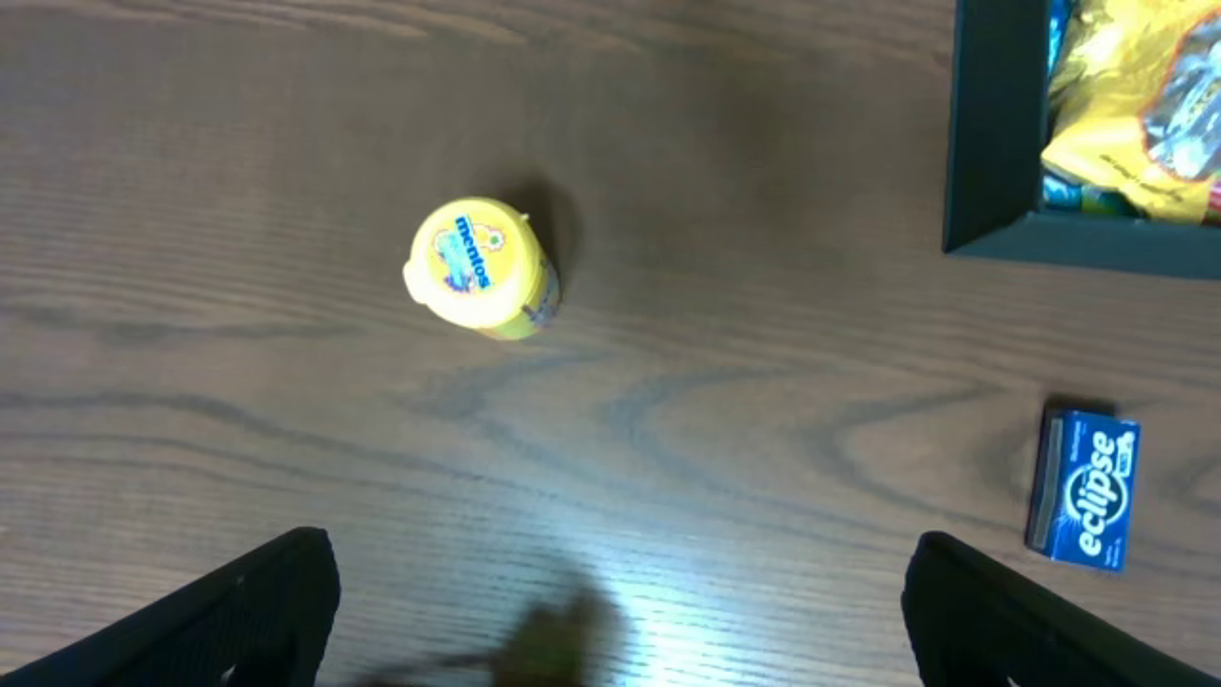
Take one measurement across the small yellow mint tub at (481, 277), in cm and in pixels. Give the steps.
Actual size ~ 5.6 cm
Edges: (465, 327), (510, 206)
Apparent size = sqrt((510 - 465)**2 + (327 - 206)**2) = 129 px
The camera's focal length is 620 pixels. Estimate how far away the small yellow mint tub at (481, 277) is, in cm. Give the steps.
Depth = focal length * actual size / apparent size = 620 * 5.6 / 129 = 26.9 cm
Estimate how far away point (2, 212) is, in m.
0.37
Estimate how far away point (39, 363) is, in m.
0.36
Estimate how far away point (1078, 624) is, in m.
0.06
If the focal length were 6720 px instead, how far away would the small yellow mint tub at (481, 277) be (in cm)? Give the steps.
Depth = focal length * actual size / apparent size = 6720 * 5.6 / 129 = 291.7 cm
